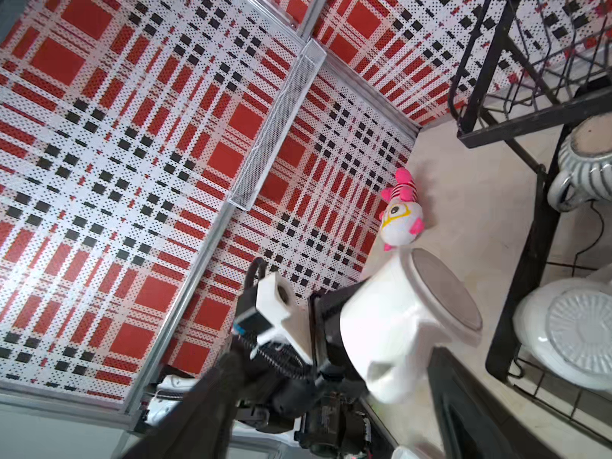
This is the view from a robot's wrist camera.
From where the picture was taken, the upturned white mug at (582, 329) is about 212 mm away.
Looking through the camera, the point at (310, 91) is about 769 mm away.
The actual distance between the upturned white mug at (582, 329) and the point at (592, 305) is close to 23 mm.
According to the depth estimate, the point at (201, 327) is 702 mm from the camera.
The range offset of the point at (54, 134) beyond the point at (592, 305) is 397 mm.
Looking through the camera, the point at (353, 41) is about 679 mm away.
